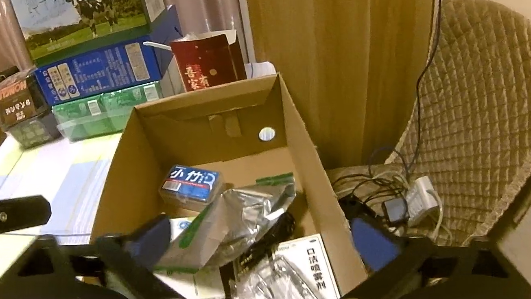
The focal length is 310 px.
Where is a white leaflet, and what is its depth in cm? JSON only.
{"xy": [313, 262], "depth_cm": 28.9}
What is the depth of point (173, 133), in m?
0.43
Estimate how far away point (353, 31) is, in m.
0.70
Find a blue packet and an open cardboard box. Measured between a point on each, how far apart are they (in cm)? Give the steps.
Blue packet: pixel (192, 183), depth ≈ 40.0 cm
Open cardboard box: pixel (202, 115), depth ≈ 41.7 cm
Offset across the image ≈ 9.3 cm
Depth offset = 41.7 − 40.0 = 1.7 cm
Total distance = √(offset across the image² + depth offset²) = √(9.3² + 1.7²) = 9.5 cm
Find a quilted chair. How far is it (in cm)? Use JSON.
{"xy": [486, 108], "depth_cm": 48.2}
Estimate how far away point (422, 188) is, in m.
0.58
